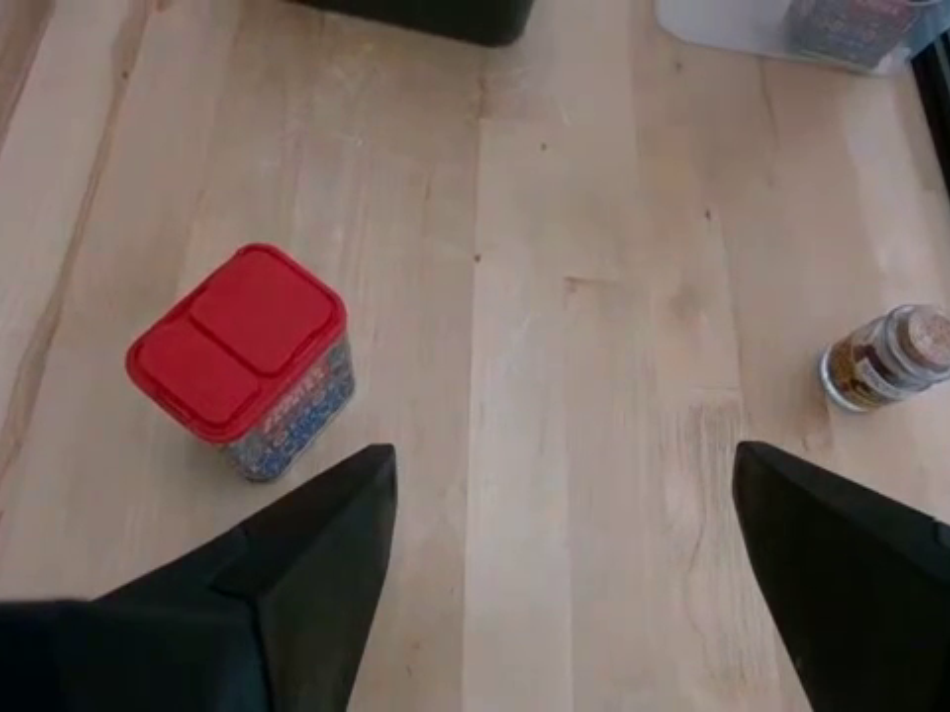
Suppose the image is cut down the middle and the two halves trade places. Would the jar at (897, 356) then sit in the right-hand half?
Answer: No
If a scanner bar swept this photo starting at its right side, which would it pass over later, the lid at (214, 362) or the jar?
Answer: The lid
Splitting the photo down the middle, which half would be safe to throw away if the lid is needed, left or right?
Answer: Right
